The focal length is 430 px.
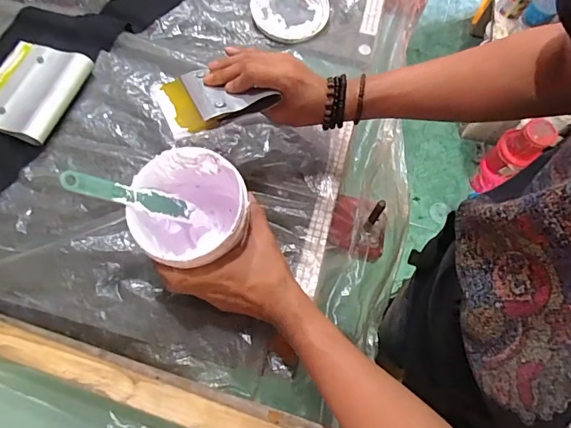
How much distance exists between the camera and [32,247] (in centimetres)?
53.5

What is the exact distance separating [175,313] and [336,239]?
230 millimetres

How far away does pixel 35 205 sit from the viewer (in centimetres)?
56.4

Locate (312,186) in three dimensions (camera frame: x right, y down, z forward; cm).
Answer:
(3.8, -3.9, 60.2)

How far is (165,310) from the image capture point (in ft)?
1.69

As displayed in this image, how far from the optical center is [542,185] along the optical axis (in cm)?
31.2

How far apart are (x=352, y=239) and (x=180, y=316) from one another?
0.821 feet

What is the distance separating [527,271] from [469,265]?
5.3cm

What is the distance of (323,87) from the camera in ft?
1.66

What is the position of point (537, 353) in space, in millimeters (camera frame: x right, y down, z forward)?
(152, 85, 266)

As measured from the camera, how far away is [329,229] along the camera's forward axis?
58.3 centimetres

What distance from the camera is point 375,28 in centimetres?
73.3

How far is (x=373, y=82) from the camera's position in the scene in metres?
0.49

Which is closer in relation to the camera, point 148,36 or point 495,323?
point 495,323

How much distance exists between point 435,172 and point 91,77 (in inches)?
52.12

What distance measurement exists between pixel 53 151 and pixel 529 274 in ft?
1.96

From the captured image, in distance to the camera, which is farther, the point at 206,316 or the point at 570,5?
the point at 206,316

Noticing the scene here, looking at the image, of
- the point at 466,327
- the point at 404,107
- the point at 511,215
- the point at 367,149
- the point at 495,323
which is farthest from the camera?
the point at 367,149

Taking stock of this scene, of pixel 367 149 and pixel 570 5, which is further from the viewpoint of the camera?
pixel 367 149

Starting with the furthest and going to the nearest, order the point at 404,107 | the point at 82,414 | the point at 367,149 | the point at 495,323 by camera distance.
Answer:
the point at 367,149
the point at 404,107
the point at 82,414
the point at 495,323

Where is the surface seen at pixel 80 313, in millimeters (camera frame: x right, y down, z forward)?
(-249, 120, 516)

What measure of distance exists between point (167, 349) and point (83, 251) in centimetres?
16.2

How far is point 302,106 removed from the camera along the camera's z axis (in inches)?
19.81
